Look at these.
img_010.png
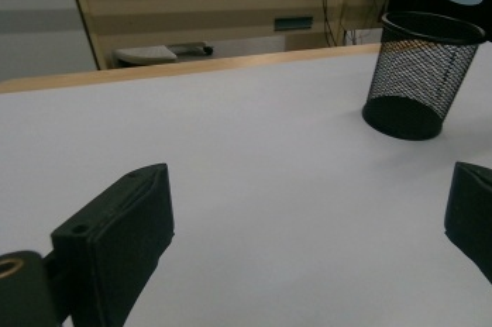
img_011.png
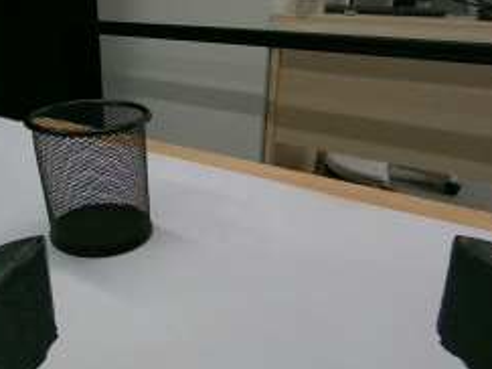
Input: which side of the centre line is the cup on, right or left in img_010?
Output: Right
